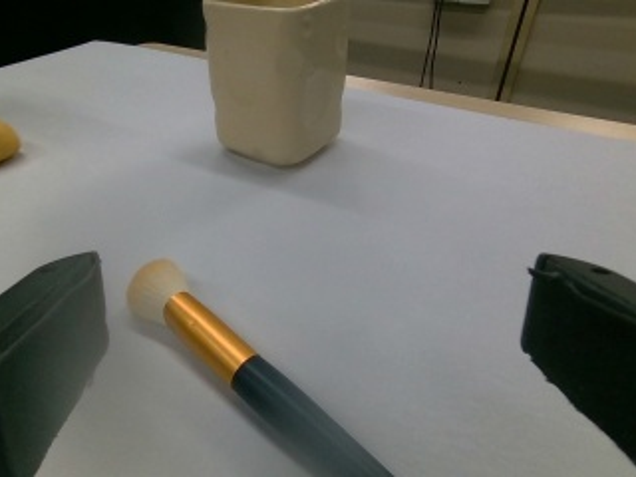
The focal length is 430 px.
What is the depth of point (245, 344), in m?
0.173
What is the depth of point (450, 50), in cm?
136.5
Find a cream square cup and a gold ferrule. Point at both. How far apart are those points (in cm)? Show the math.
Cream square cup: at (275, 38), depth ~ 25.9 cm
Gold ferrule: at (195, 324), depth ~ 18.0 cm
Gap across the image ~ 16.0 cm
Depth gap = 25.9 - 18.0 = 7.9 cm
Total distance = sqrt(gap across the image**2 + depth gap**2) = sqrt(16.0**2 + 7.9**2) = 17.8 cm
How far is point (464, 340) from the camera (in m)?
0.191
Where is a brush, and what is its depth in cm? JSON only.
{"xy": [163, 303], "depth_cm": 18.9}
